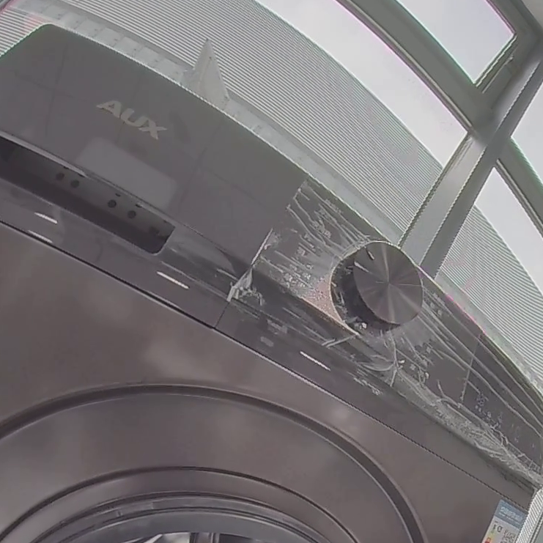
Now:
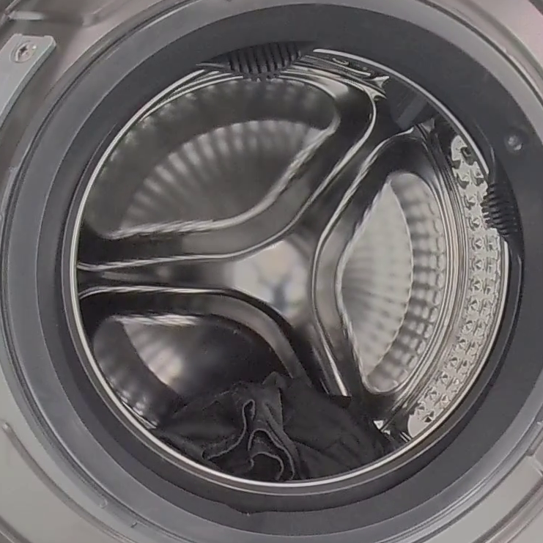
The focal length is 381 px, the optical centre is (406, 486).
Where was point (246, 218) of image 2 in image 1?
hidden
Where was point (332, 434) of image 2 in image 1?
out of view
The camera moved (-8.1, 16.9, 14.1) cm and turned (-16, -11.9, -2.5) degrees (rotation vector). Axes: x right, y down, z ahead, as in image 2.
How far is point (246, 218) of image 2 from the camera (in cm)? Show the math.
Same point in image 1: hidden, so can't triangulate
Depth by eye ≈ 33.3 cm
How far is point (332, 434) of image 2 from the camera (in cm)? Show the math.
Same point in image 1: out of view, so can't triangulate
Depth by eye ≈ 36.7 cm
